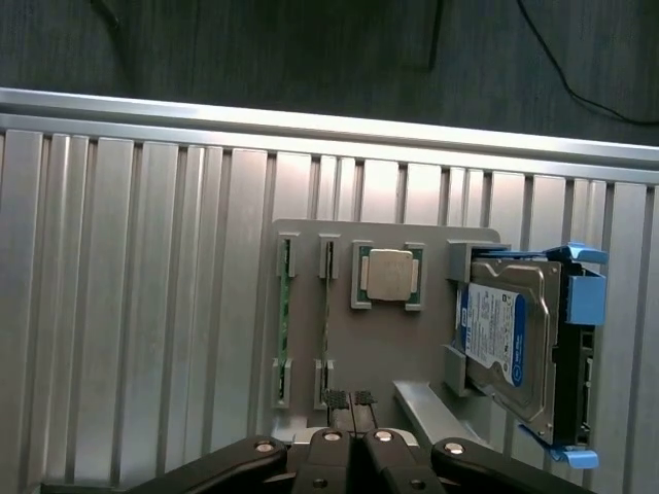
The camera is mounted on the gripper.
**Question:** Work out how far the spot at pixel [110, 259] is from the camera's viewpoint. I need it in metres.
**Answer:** Approximately 0.356 metres.

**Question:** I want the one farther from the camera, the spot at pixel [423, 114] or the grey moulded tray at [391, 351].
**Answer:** The spot at pixel [423, 114].

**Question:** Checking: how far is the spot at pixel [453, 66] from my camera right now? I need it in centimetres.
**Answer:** The spot at pixel [453, 66] sits about 123.9 centimetres away.

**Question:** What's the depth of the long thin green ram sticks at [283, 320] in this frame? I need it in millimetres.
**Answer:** Estimated at 344 millimetres.

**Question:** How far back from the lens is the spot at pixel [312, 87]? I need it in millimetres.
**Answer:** Around 1209 millimetres.

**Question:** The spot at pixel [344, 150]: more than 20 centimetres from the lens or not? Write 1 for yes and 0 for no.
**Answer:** 1

